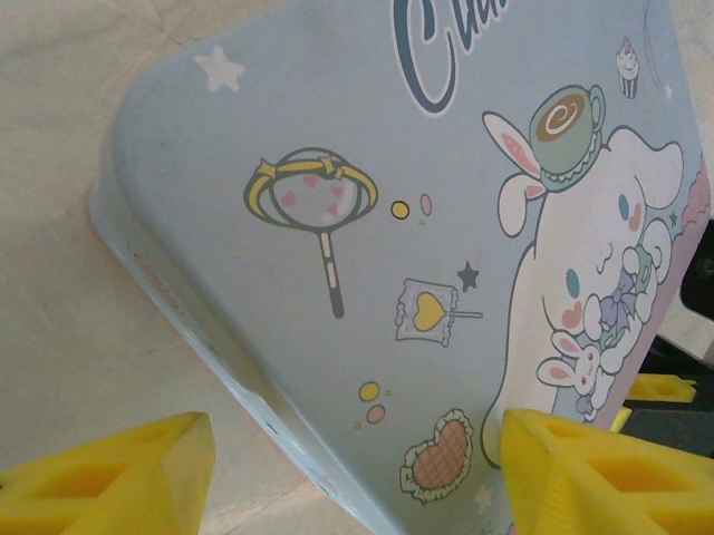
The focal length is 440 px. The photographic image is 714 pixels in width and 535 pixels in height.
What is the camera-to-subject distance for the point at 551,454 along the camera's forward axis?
7.1cm

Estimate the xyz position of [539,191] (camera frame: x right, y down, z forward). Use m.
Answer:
(0.042, -0.017, 0.097)

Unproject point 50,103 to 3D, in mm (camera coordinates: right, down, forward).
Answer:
(-74, -41, 107)

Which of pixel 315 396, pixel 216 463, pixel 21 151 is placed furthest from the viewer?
pixel 216 463

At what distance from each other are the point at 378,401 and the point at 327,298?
0.02m

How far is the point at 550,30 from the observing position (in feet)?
0.32

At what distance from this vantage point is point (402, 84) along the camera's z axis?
76mm

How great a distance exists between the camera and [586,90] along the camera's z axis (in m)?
0.11

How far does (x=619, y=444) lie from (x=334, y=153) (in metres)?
0.07

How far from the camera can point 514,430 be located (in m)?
0.09

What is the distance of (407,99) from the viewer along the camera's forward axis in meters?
0.08

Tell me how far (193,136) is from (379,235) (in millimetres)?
33

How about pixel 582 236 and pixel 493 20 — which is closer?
pixel 493 20

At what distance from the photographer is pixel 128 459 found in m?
0.07

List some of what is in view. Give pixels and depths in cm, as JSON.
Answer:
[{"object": "box", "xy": [392, 223], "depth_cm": 7.5}]

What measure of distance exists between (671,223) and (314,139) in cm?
12.8

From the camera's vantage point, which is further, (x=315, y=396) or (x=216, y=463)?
(x=216, y=463)

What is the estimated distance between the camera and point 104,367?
11.5cm
